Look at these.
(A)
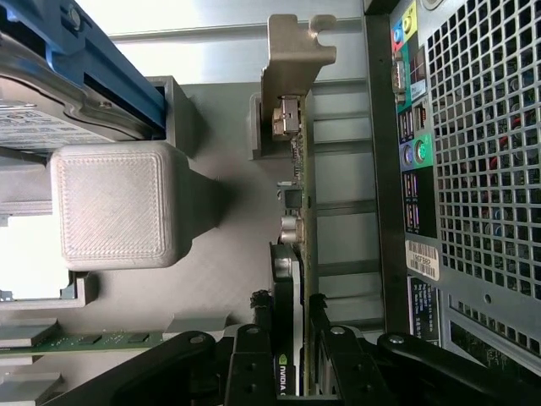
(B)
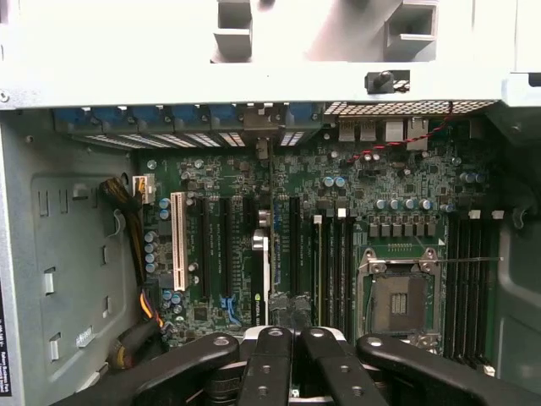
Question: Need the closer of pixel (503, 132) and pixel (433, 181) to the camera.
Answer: pixel (503, 132)

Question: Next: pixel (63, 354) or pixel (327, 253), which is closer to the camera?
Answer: pixel (63, 354)

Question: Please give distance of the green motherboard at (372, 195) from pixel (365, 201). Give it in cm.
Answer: 0.8 cm

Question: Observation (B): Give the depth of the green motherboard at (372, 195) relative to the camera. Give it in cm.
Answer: 29.7 cm

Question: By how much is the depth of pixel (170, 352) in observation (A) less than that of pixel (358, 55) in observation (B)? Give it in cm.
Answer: 21.1 cm

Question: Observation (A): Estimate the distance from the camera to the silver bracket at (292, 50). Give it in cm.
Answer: 9.2 cm

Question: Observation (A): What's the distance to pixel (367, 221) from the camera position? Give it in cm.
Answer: 21.8 cm

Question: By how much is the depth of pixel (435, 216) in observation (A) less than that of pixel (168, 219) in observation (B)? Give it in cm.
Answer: 12.9 cm

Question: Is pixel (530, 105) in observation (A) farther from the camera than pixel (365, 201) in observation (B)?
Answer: no

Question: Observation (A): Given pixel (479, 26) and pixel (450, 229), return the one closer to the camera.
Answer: pixel (479, 26)

